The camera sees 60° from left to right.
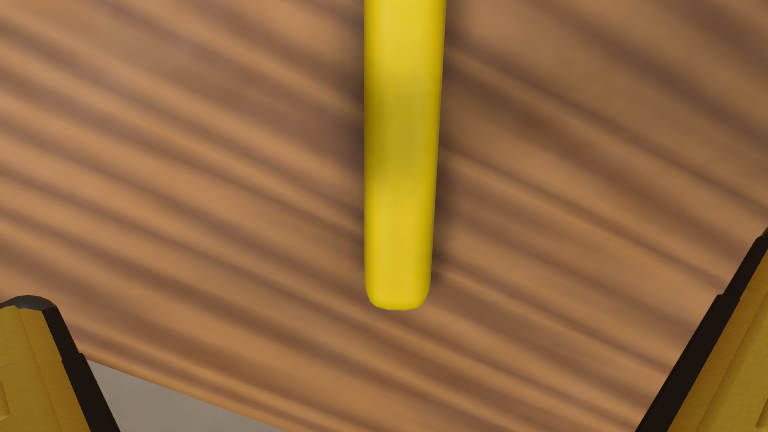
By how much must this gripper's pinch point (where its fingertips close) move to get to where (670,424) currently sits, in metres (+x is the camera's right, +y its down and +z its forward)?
(0.028, 0.003, -0.044)

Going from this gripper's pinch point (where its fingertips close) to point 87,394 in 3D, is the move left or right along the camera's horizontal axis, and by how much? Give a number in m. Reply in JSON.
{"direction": "left", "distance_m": 0.043}

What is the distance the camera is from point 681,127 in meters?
0.203

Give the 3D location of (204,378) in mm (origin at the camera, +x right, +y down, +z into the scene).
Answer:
(-70, 63, 260)

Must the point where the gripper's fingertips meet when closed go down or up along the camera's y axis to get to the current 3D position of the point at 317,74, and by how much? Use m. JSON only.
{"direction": "up", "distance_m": 0.062}

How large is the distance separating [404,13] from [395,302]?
92 mm

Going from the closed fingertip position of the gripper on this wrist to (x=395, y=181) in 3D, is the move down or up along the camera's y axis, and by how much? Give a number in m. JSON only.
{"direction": "up", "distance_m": 0.030}

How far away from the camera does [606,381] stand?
253mm

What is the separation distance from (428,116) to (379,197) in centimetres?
2.9

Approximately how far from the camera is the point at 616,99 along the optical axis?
0.199 metres

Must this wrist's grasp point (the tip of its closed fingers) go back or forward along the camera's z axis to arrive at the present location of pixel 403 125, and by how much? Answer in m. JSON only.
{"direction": "forward", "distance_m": 0.070}

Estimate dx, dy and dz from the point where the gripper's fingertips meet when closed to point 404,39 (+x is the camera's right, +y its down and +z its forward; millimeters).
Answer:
(3, -66, 59)

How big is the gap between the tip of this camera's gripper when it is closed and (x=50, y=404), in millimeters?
55

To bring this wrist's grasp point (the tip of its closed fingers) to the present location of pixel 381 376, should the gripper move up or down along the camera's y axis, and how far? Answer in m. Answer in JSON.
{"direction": "down", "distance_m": 0.042}

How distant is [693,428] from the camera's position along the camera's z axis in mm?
69

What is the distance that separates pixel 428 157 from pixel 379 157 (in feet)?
0.047

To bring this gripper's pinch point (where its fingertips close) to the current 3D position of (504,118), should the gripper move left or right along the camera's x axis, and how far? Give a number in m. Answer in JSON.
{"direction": "right", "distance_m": 0.034}

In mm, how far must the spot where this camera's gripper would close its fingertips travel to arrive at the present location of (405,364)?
141

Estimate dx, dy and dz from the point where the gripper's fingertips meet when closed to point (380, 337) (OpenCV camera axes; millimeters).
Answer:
(-4, 25, 130)

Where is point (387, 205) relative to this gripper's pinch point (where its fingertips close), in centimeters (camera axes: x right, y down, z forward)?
(-0.2, -2.3, 8.3)
